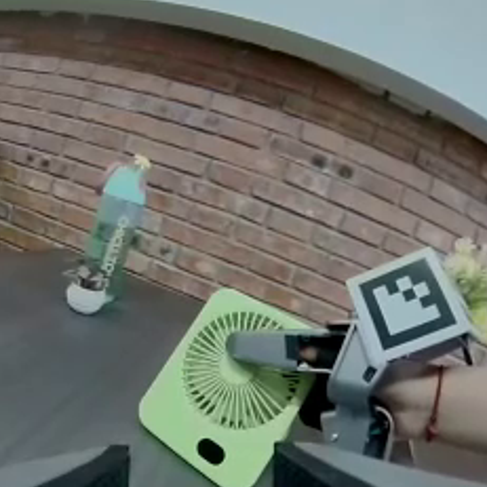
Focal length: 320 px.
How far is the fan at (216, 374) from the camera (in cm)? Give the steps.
Actual span ≈ 13.6 cm
Edges: (174, 347), (291, 423)
Apparent span = √((291 − 174)² + (423 − 347)²) = 140 px
Depth = focal length × actual span / apparent span = 320 × 13.6 / 140 = 31.1 cm
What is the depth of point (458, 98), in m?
0.552
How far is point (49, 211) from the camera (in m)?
0.866
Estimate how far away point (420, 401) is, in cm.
19.5
